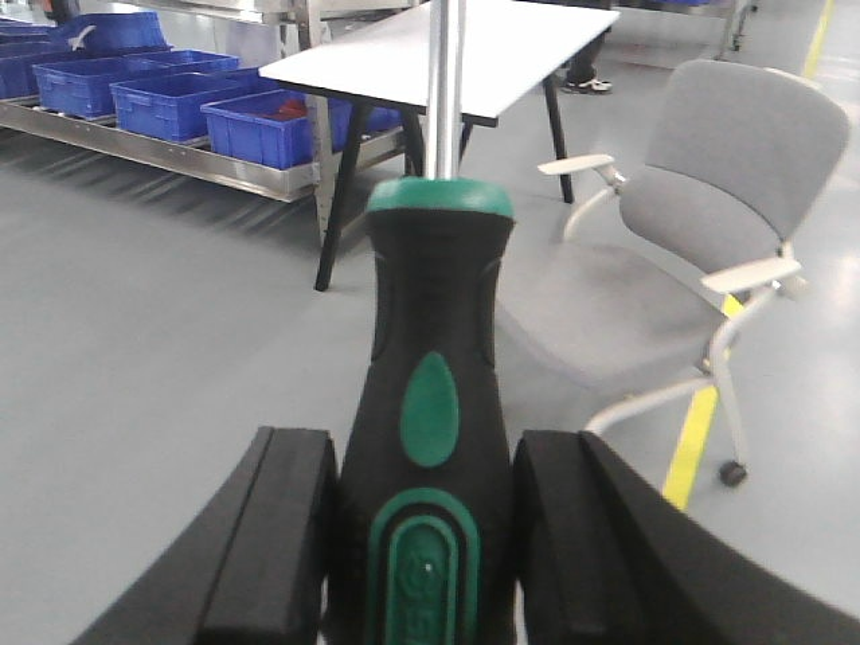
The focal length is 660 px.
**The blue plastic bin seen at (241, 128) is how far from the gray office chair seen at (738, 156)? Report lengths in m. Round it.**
Approximately 1.45 m.

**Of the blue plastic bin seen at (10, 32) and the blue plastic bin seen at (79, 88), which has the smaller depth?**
The blue plastic bin seen at (79, 88).

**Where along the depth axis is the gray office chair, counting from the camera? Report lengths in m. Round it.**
Approximately 1.33 m.

